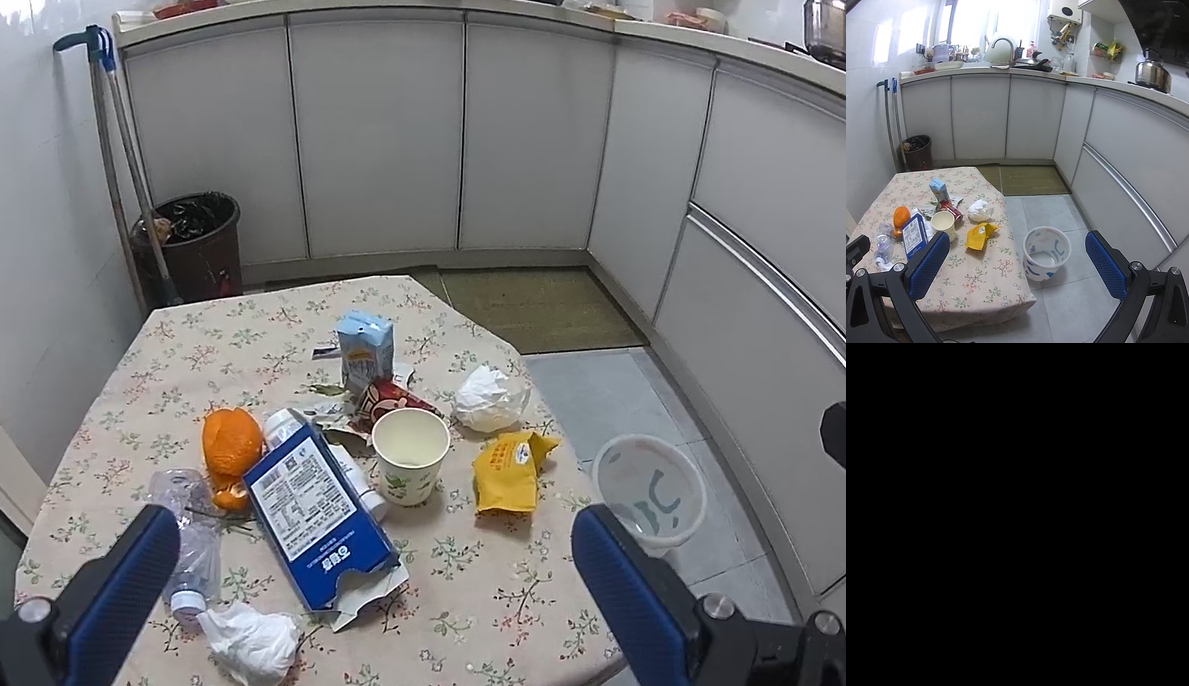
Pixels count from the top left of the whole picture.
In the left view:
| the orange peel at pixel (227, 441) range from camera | 0.429 m |
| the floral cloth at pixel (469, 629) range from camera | 0.341 m |
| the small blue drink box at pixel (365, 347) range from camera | 0.466 m |
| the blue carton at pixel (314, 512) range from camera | 0.378 m |
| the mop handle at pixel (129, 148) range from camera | 0.736 m |
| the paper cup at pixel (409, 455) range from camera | 0.423 m |
